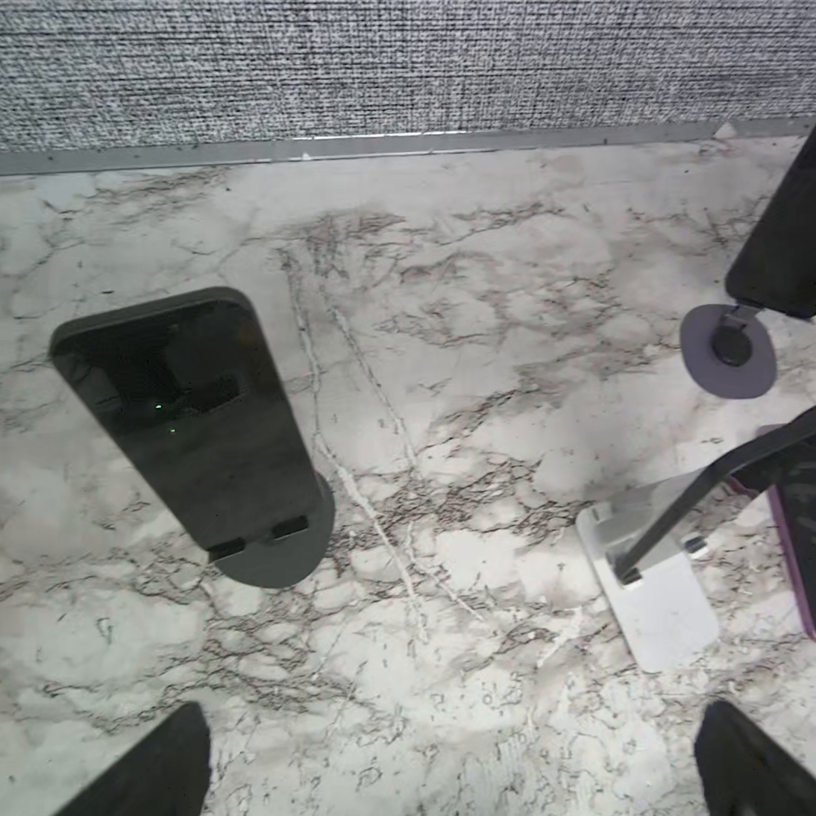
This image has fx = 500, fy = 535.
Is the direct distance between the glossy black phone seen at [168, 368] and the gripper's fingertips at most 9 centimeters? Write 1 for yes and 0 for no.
0
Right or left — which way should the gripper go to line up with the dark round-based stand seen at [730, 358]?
Right
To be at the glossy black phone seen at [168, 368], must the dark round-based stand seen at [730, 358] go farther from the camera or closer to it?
Closer
